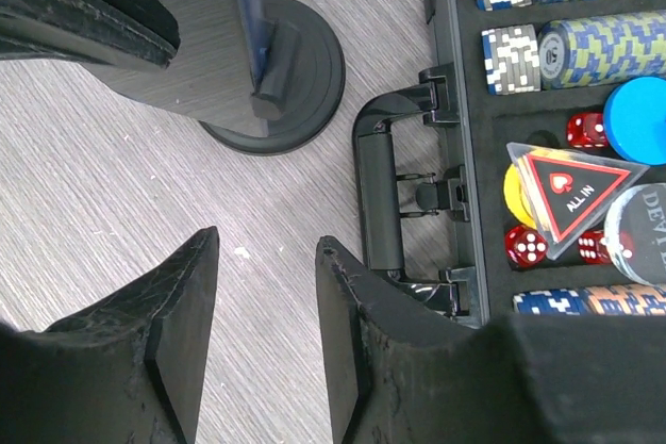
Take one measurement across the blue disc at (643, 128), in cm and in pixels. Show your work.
Real span ≈ 4.9 cm
Opposite edges: (636, 161), (655, 78)
Span in the image = sqrt((655 - 636)^2 + (161 - 78)^2) = 85 px
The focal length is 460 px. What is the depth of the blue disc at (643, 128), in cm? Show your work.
Distance from the camera = focal length * real span / span in the image = 460 * 4.9 / 85 = 26.5 cm
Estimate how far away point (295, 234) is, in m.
0.323
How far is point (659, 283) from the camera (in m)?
0.249
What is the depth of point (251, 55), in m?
0.107
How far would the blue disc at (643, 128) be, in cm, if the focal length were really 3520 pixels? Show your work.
Distance from the camera = focal length * real span / span in the image = 3520 * 4.9 / 85 = 202.9 cm
